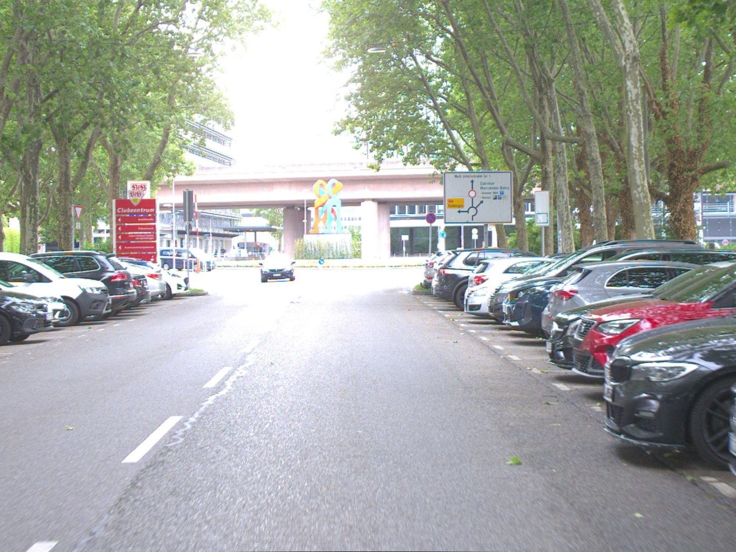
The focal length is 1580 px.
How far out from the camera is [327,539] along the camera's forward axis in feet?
27.5

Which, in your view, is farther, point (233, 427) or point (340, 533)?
point (233, 427)

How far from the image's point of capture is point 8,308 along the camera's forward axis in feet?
92.3

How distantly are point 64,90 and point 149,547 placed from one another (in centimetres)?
4743

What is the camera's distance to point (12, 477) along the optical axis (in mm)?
10808

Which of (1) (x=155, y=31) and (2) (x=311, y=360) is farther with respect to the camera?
(1) (x=155, y=31)

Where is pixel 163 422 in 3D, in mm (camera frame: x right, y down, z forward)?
(-1822, 1294, 14032)

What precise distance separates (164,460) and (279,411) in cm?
356

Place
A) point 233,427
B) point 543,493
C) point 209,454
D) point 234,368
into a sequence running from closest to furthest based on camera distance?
point 543,493 → point 209,454 → point 233,427 → point 234,368

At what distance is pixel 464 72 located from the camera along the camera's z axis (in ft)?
219

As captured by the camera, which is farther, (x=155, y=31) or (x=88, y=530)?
(x=155, y=31)

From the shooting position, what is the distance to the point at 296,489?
999 centimetres

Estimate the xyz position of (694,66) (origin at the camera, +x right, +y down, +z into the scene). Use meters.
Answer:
(15.86, -10.12, 76.53)

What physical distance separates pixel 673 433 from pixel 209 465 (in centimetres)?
325

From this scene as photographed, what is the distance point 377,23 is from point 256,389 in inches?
1673

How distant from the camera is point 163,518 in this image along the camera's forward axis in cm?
898

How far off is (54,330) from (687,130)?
40.1m

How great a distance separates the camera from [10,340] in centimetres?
2797

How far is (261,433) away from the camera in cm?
1315

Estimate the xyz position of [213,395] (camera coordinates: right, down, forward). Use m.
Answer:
(-1.64, 1.26, 16.69)

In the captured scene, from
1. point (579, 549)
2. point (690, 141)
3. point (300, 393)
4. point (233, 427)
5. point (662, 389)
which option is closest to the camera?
point (579, 549)

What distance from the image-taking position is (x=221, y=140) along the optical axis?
74.5 metres

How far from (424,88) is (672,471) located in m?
56.1
